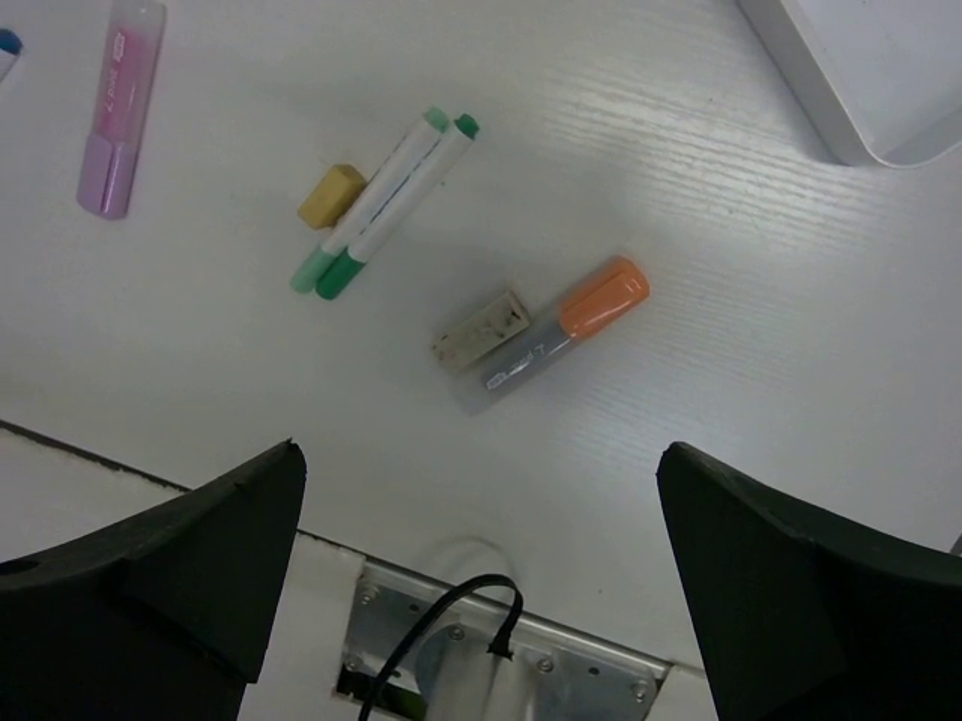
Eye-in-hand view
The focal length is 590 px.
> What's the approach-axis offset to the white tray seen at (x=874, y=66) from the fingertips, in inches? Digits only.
6.8
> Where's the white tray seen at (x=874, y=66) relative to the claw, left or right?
right
